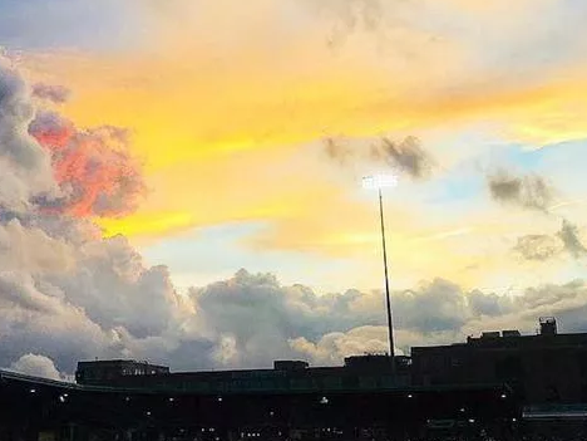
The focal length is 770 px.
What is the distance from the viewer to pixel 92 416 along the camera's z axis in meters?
78.1

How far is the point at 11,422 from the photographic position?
7395 centimetres

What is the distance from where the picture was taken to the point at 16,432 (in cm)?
7417

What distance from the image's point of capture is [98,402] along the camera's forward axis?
2816 inches

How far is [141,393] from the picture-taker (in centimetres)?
7075

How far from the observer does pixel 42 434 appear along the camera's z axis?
77.0 metres
